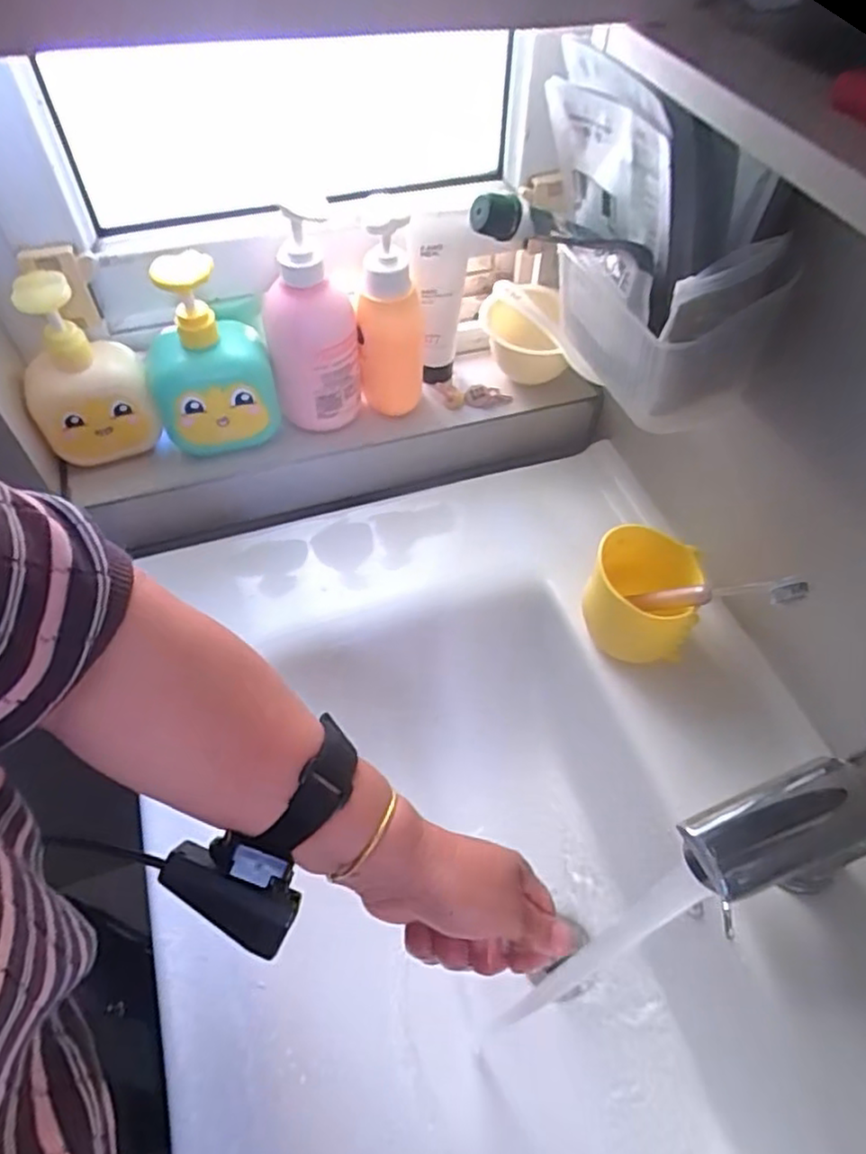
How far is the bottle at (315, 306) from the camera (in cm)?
58.1
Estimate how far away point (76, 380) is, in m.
0.52
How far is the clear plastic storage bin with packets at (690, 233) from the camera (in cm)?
45.5
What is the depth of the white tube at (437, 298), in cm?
63.3
